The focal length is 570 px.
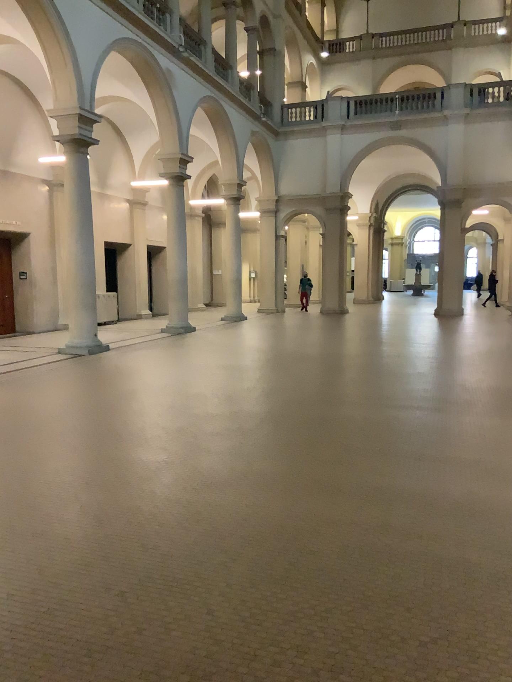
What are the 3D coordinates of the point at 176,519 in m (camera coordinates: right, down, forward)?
(-0.50, 1.17, 3.56)

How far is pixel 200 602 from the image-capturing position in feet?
8.81

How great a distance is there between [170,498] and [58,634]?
1482 mm

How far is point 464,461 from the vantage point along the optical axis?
4598 mm

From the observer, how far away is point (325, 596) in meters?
2.73

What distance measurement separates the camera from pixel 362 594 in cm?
275

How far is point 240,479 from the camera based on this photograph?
13.9ft

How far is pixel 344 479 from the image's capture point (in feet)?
14.0

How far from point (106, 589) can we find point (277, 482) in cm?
167

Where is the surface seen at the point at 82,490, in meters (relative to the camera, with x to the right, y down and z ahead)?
(-1.23, 1.12, 4.05)

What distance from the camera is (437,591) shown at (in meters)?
2.77

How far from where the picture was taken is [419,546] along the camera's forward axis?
3219mm

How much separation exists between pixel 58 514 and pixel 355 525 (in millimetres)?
1890

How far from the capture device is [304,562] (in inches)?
120

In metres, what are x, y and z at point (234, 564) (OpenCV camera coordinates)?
(-0.11, 1.24, 3.03)
